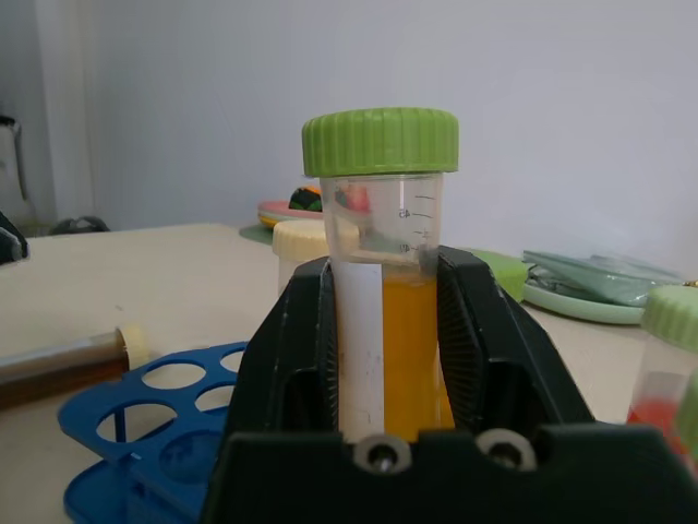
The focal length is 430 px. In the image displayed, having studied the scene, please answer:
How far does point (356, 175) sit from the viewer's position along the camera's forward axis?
0.268 ft

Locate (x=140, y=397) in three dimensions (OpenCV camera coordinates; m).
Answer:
(-0.083, 0.055, 0.171)

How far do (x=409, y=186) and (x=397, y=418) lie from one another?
0.05 meters

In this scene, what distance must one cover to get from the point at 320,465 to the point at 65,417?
0.481ft

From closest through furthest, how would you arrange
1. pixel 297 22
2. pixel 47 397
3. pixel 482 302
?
pixel 482 302 < pixel 47 397 < pixel 297 22

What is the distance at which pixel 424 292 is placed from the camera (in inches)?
3.59

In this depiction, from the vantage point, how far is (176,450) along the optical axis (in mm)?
147

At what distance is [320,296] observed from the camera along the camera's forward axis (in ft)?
0.27

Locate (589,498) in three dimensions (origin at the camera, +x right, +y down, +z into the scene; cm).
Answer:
(2.8, 2.7, 4.9)

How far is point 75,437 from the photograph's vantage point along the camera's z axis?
148 millimetres

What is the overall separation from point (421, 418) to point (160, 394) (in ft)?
0.40

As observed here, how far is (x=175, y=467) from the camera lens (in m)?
0.14

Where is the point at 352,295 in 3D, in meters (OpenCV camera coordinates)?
(0.001, 0.007, 0.089)

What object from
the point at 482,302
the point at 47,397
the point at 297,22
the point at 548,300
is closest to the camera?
the point at 482,302

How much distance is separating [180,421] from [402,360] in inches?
4.17

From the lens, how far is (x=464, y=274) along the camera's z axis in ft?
0.28

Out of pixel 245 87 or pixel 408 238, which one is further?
pixel 245 87

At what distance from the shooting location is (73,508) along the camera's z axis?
0.551 feet

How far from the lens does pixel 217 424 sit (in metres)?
0.16

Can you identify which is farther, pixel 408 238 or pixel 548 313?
pixel 548 313

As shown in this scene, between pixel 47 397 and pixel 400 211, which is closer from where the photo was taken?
pixel 400 211

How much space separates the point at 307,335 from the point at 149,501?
0.10 metres

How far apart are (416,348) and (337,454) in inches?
1.65
